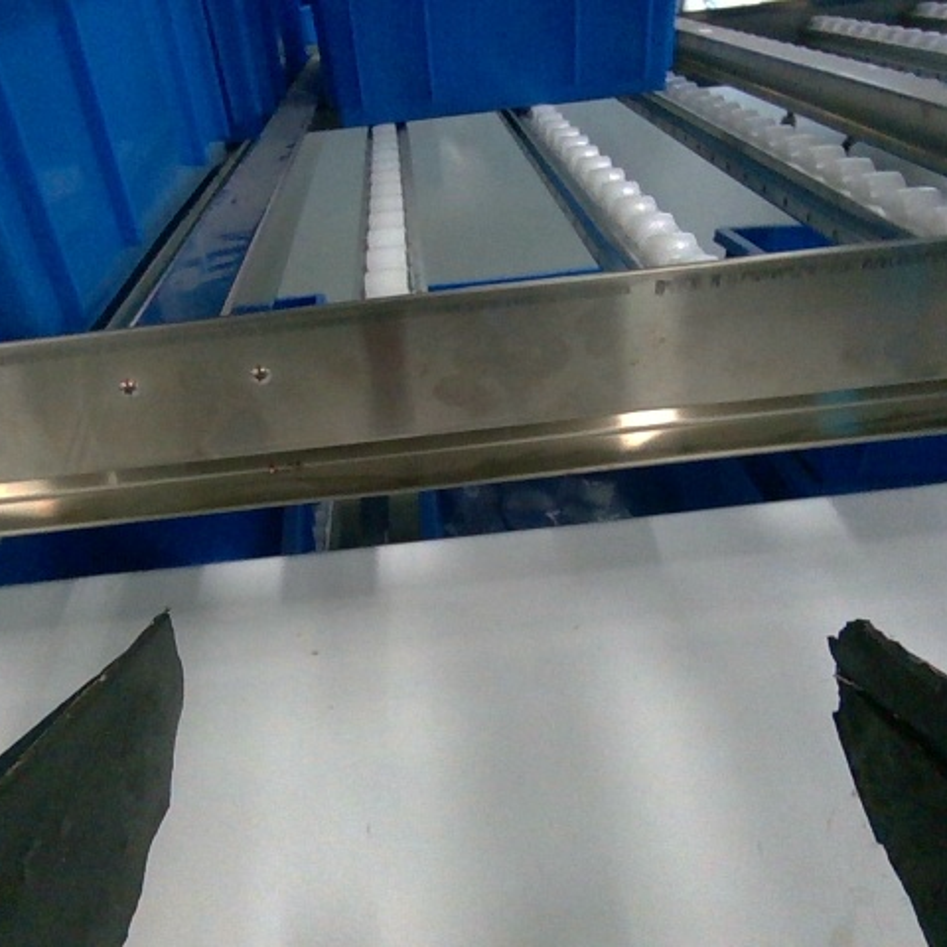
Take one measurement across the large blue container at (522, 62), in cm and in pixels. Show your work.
True size ≈ 32.3 cm
Opposite edges: (324, 62), (671, 62)
Apparent size = 671 - 324 = 347 px
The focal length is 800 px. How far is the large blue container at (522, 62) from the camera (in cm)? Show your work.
Distance from the camera = focal length · true size / apparent size = 800 · 32.3 / 347 = 74.5 cm
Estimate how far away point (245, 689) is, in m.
0.397
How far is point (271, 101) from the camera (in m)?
0.747
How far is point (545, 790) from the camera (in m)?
0.348
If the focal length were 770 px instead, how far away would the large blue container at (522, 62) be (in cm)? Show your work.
Distance from the camera = focal length · true size / apparent size = 770 · 32.3 / 347 = 71.7 cm
